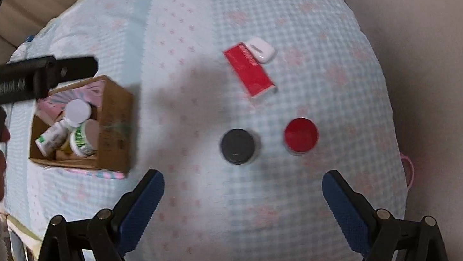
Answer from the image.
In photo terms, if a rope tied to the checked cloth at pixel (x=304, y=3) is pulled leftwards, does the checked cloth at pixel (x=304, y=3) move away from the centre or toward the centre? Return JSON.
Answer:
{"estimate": "toward the centre"}
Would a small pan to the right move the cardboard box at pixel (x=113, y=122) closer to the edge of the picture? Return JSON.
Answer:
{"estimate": "yes"}
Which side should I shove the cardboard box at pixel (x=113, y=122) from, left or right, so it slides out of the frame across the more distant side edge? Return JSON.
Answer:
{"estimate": "left"}
